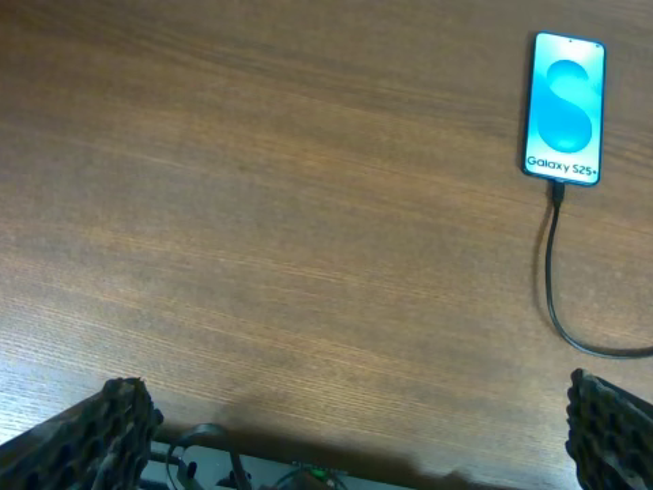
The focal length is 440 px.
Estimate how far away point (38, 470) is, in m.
0.06
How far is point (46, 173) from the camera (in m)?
0.38
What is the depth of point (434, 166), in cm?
41.2
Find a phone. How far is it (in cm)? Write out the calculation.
Position in the image: (569, 67)
Edges: (529, 105), (601, 111)
Size in the image = sqrt((601 - 529)^2 + (111 - 105)^2) = 72 px
Physical size ≈ 7.2 cm
Distance from the camera = focal length * physical size / size in the image = 440 * 7.2 / 72 = 44.0 cm
